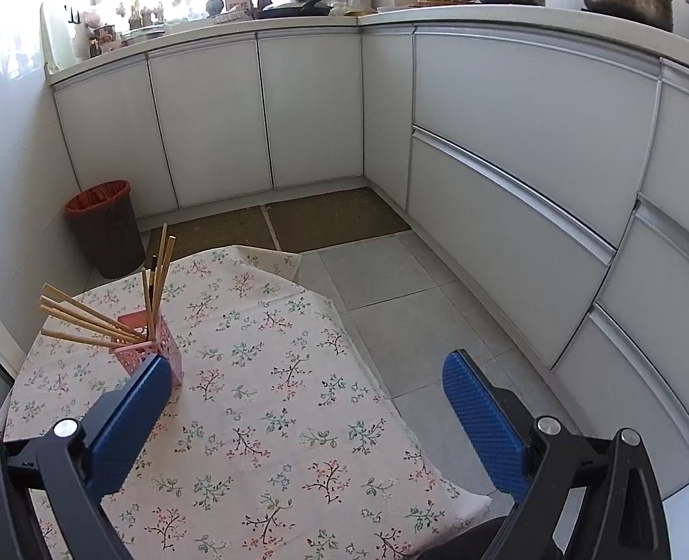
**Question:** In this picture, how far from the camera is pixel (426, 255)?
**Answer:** 113.0 centimetres

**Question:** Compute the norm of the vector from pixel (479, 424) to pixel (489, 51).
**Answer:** 76.9 centimetres

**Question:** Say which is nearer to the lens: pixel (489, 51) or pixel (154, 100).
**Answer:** Pixel (489, 51)

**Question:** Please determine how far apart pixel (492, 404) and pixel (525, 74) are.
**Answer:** 68.5 centimetres

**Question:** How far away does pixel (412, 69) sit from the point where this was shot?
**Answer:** 85.3 centimetres

